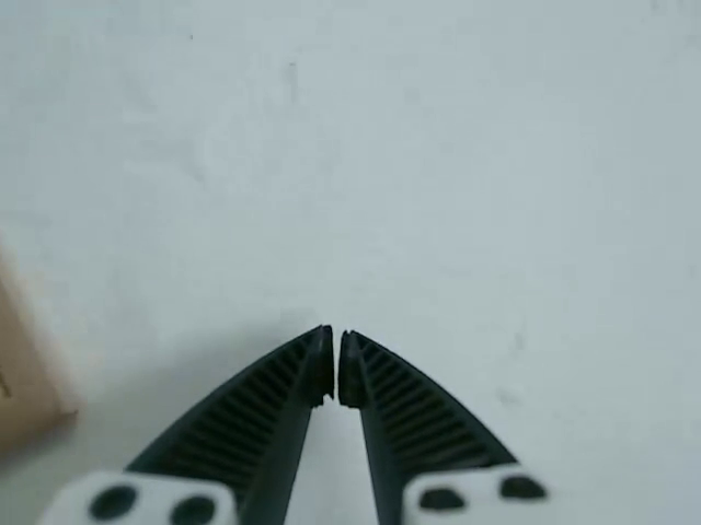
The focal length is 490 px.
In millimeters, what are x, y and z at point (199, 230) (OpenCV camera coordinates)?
(-49, -10, 153)

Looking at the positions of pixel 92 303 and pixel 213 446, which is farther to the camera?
pixel 92 303

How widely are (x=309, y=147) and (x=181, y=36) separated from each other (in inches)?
2.09

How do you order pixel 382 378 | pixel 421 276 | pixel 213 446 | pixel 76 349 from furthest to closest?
pixel 421 276 → pixel 76 349 → pixel 382 378 → pixel 213 446

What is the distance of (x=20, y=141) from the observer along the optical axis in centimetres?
14.4

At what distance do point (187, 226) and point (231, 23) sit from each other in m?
0.069

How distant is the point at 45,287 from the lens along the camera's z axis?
14.1 cm

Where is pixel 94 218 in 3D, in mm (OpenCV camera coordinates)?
(-78, -13, 146)

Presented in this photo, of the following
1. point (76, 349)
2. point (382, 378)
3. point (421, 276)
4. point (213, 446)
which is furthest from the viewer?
point (421, 276)

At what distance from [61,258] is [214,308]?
45 mm

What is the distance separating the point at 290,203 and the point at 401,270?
1.71 inches

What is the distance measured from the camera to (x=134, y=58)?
154mm

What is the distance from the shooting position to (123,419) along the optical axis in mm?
141

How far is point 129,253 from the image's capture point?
147 millimetres

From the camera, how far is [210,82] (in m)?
0.159

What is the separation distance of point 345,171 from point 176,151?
0.054 metres

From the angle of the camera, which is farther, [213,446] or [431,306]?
[431,306]

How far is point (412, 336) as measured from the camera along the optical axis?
0.166m

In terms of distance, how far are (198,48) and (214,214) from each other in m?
0.055

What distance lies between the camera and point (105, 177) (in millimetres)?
148

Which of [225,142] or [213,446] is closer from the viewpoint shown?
[213,446]

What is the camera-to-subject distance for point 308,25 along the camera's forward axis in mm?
170

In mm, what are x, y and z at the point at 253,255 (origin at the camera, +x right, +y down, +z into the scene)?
(-33, -2, 156)
